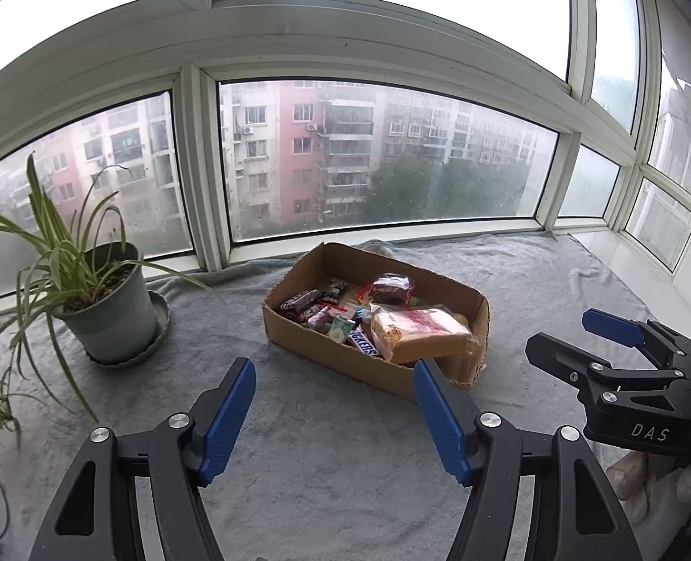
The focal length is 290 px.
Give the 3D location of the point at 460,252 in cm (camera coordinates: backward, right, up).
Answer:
(-57.9, 24.2, 5.8)

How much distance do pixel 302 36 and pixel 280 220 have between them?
0.313 meters

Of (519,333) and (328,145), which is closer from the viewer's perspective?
(519,333)

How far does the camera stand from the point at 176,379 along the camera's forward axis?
0.979 ft

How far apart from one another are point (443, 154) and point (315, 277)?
1.182 feet

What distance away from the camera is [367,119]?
0.442 meters

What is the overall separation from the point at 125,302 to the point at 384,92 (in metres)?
0.490

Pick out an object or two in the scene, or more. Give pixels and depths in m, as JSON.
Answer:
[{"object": "round dark red pack", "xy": [391, 287], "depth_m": 0.394}, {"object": "potted spider plant", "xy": [103, 303], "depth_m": 0.233}, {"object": "grey cloth", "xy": [321, 469], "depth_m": 0.241}, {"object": "shallow cardboard box", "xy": [321, 346], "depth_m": 0.311}]

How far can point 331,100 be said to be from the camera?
1.319 ft

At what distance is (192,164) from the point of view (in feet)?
1.091

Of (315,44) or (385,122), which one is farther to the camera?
(385,122)

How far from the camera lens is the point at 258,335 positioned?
370 mm

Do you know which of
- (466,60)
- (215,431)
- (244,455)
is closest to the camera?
(215,431)

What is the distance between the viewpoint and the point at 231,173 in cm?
42.0

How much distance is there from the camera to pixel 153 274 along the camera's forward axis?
427 millimetres

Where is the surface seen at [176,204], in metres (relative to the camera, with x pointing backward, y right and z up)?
(-0.412, -0.275, 0.127)

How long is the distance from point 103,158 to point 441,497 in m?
0.628

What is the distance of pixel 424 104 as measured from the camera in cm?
45.1
